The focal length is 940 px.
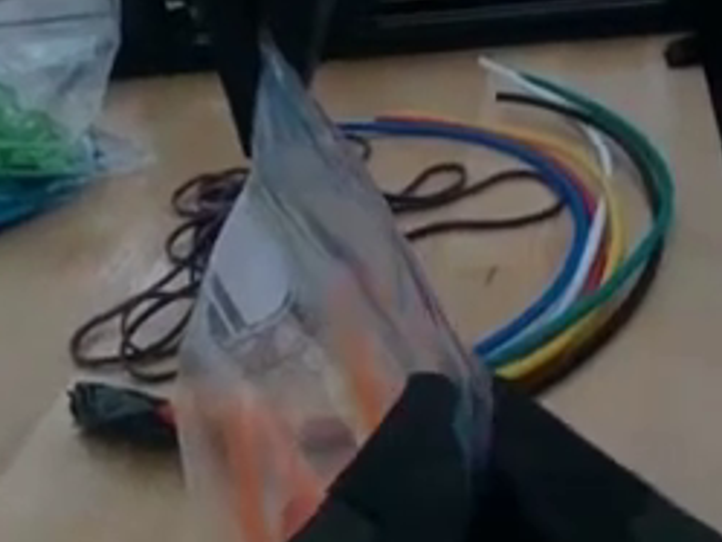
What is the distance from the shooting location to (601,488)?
0.077m

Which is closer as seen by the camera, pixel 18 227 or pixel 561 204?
pixel 561 204

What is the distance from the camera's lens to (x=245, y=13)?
208mm

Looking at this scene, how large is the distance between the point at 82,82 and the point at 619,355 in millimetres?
347

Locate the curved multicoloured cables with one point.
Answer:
(584,236)

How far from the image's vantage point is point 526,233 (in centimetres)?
39.1

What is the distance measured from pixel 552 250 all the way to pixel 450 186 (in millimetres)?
73

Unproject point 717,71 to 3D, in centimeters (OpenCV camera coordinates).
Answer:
(19.5, -10.9, 50.5)

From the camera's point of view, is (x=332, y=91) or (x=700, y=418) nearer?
(x=700, y=418)

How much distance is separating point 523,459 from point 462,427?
0.010 metres

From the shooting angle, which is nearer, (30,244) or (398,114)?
(30,244)

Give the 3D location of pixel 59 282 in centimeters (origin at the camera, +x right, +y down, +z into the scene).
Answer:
(-13.5, 0.5, 42.4)

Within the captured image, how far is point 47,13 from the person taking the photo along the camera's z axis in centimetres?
56.8

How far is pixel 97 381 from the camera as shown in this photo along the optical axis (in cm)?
35.4

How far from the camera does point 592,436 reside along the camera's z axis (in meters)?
0.285

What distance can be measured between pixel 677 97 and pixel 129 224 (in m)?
0.288

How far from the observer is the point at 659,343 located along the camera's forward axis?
0.318m

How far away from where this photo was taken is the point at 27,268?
440 mm
